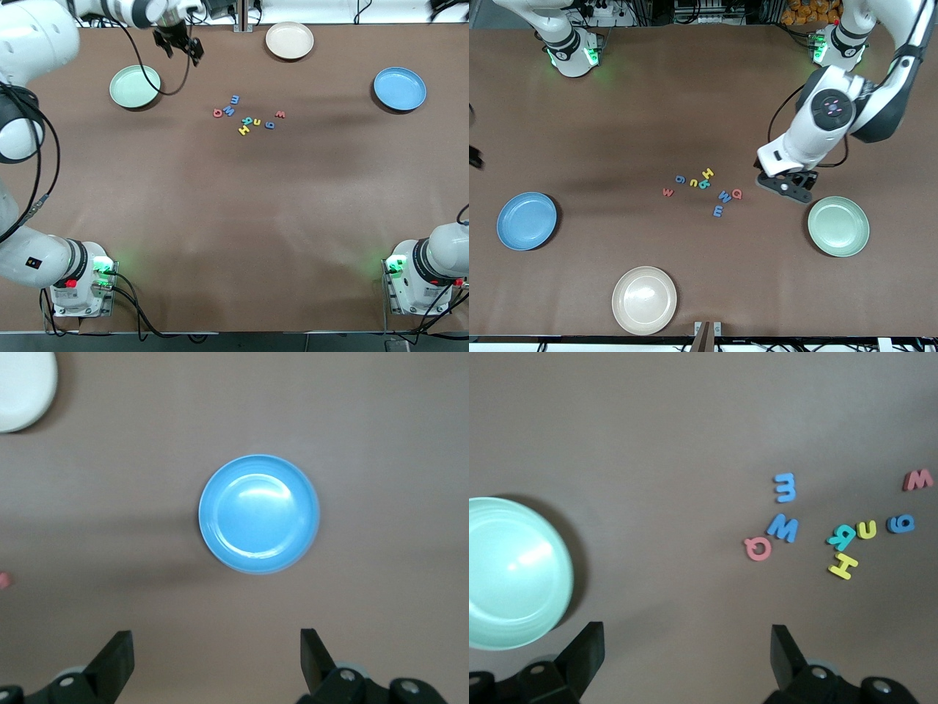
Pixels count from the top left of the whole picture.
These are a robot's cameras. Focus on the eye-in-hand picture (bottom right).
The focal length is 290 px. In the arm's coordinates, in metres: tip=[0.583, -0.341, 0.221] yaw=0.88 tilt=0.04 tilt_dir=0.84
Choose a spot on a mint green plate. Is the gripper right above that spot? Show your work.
Mint green plate: pixel (505, 572)
Spot straight below the gripper: (692, 561)
Error right in the picture: about -0.252 m
Error up in the picture: about -0.007 m
Picture right, in the arm's axes = (cos(yaw), sin(yaw)) = (cos(0.88), sin(0.88)) = (0.637, 0.771)
Picture up, in the arm's axes = (-sin(yaw), cos(yaw)) = (-0.771, 0.637)
Move = error right * picture right + error up * picture up = -0.252 * (0.637, 0.771) + (-0.007) * (-0.771, 0.637) = (-0.155, -0.199) m
New position = tip + move = (0.583, -0.341) + (-0.155, -0.199) = (0.428, -0.540) m
Distance to move = sqrt((-0.155)^2 + (-0.199)^2) = 0.252 m
Lined up (within 0.02 m)? 0.252 >= 0.02, so no
